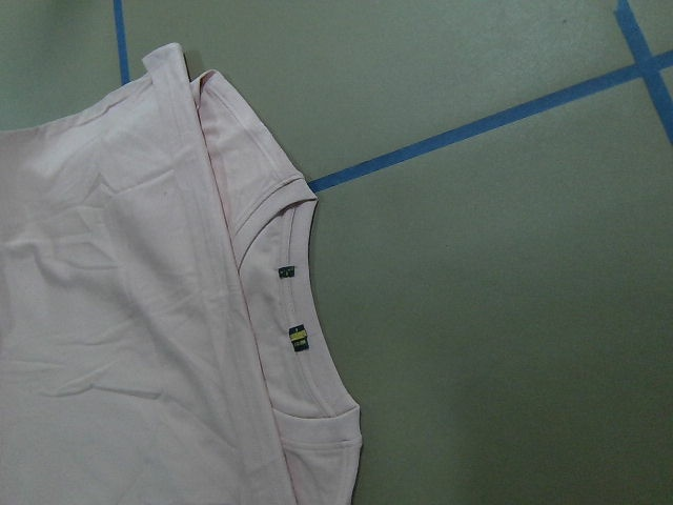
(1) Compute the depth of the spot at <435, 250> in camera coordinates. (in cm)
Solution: About 33.0 cm.
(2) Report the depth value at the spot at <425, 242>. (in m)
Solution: About 0.334 m.
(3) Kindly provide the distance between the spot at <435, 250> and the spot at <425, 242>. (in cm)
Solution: About 0.9 cm.
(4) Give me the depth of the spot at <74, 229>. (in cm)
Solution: About 45.3 cm.
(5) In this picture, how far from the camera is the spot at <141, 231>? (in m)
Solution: About 0.423 m.
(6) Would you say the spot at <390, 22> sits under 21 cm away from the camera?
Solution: No.
